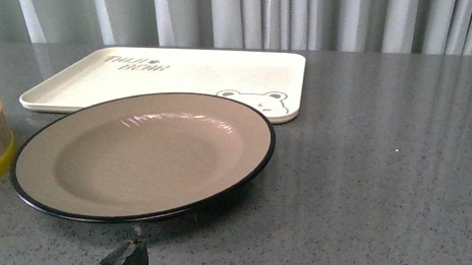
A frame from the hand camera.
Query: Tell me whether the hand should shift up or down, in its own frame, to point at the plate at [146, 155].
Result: down
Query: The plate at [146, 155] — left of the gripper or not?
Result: yes
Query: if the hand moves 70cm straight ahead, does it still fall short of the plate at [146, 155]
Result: no
